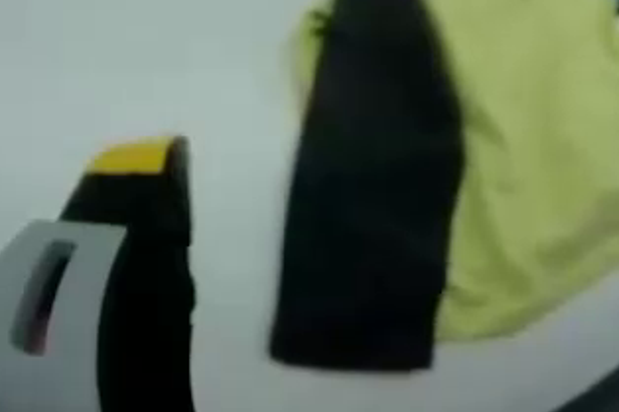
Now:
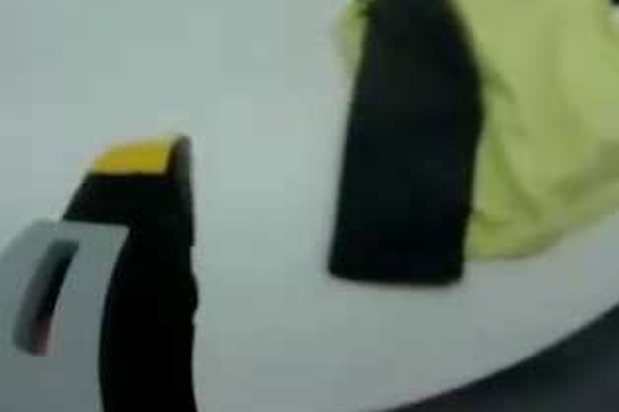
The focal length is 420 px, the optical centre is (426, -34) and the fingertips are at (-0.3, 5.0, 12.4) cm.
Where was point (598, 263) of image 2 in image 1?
[591, 330]
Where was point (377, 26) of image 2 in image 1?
[334, 47]
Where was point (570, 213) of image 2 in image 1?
[562, 279]
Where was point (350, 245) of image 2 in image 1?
[295, 327]
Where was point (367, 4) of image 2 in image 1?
[324, 21]
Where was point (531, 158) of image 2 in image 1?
[518, 216]
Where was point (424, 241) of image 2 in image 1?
[388, 319]
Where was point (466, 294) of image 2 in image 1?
[438, 379]
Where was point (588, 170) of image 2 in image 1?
[584, 228]
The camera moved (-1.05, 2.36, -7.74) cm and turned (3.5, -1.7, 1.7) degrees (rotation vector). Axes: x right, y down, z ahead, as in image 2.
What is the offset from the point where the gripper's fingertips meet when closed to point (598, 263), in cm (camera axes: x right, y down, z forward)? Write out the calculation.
Same point in image 1: (591, 330)
Lens distortion: too large to triangulate
Depth ≈ 24.7 cm
Right of the camera ≈ 13.5 cm
Down from the camera ≈ 23.2 cm
From the fingertips = (right, down, depth) - fingertips = (13.5, 23.2, 24.7) - (-0.3, 5.0, 12.4) = (13.8, 18.2, 12.3) cm
Between the fingers? no
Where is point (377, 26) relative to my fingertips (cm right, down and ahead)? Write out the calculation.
Same point in image 1: (334, 47)
Lens distortion: small
Corrected for the turn = (334, 47) rotated by (-3.5, 1.7, -1.7) degrees = (349, 76)
Parallax in y = 76 - 26 = 50 px
Pixels from centre = 76 - (-34) = 110 px
Depth = (focal length * move down - pixels from centre * move ahead) / parallax = (420 * 2.36 - 110 * (-7.74)) / 50 = (991.2 - (-851.4)) / 50 = 1842.6 / 50 = 36.9 cm
Right of the camera = (x - centre x) * depth / focal length = (377 - 426) * 36.9 / 420 = -4.3 cm
Down from the camera = (y - centre y) * depth / focal length = (26 - (-34)) * 36.9 / 420 = 5.3 cm
From the fingertips = (right, down, depth) - fingertips = (-4.3, 5.3, 36.9) - (-0.3, 5.0, 12.4) = (-4.0, 0.3, 24.5) cm
Between the fingers? no
